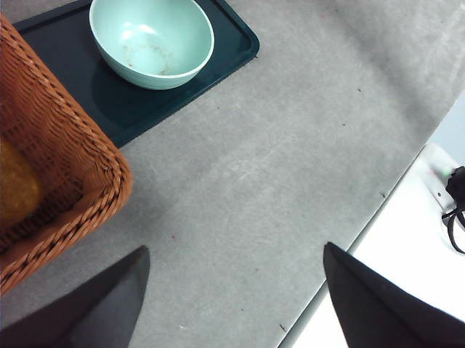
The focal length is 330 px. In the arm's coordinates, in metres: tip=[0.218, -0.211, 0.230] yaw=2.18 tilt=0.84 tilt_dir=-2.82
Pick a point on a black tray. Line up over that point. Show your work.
Black tray: pixel (125, 109)
Going straight down, the gripper lands at: (172, 300)
Offset right in the picture ≈ -0.066 m
Offset up in the picture ≈ 0.186 m
Picture right, in the arm's axes = (cos(yaw), sin(yaw)) = (cos(2.18), sin(2.18)) = (-0.572, 0.820)
Picture up, in the arm's axes = (-sin(yaw), cos(yaw)) = (-0.820, -0.572)
Move = offset right × picture right + offset up × picture up = -0.066 × (-0.572, 0.820) + 0.186 × (-0.820, -0.572) = (-0.115, -0.161) m
Target = tip + move = (0.218, -0.211) + (-0.115, -0.161) = (0.103, -0.372) m
Length of the move = √((-0.115)² + (-0.161)²) = 0.198 m
Already lined up (within 0.02 m)? 0.198 ≥ 0.02, so no
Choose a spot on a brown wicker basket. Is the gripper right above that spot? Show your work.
Brown wicker basket: pixel (84, 173)
Going straight down, the gripper lands at: (172, 300)
Offset right in the picture ≈ -0.087 m
Offset up in the picture ≈ 0.099 m
Picture right, in the arm's axes = (cos(yaw), sin(yaw)) = (cos(2.18), sin(2.18)) = (-0.572, 0.820)
Picture up, in the arm's axes = (-sin(yaw), cos(yaw)) = (-0.820, -0.572)
Move = offset right × picture right + offset up × picture up = -0.087 × (-0.572, 0.820) + 0.099 × (-0.820, -0.572) = (-0.031, -0.128) m
Target = tip + move = (0.218, -0.211) + (-0.031, -0.128) = (0.187, -0.339) m
Length of the move = √((-0.031)² + (-0.128)²) = 0.132 m
Lined up (within 0.02 m)? 0.132 ≥ 0.02, so no
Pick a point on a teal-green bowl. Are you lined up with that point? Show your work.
Teal-green bowl: pixel (155, 43)
Going straight down, the gripper lands at: (172, 300)
Offset right in the picture ≈ -0.044 m
Offset up in the picture ≈ 0.277 m
Picture right, in the arm's axes = (cos(yaw), sin(yaw)) = (cos(2.18), sin(2.18)) = (-0.572, 0.820)
Picture up, in the arm's axes = (-sin(yaw), cos(yaw)) = (-0.820, -0.572)
Move = offset right × picture right + offset up × picture up = -0.044 × (-0.572, 0.820) + 0.277 × (-0.820, -0.572) = (-0.202, -0.195) m
Target = tip + move = (0.218, -0.211) + (-0.202, -0.195) = (0.016, -0.406) m
Length of the move = √((-0.202)² + (-0.195)²) = 0.281 m
Lined up (within 0.02 m)? 0.281 ≥ 0.02, so no
